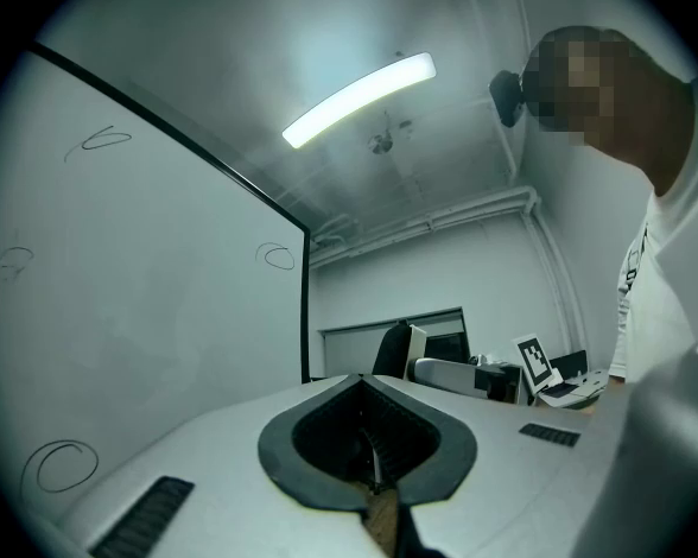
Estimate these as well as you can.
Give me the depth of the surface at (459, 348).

Around 1.92 meters

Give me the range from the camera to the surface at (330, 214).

Around 2.55 meters

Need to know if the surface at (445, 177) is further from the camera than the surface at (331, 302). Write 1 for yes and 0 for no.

0

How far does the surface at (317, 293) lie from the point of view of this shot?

Around 3.26 meters

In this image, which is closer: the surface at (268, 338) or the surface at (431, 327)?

The surface at (268, 338)

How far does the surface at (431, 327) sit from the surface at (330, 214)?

Around 2.12 meters

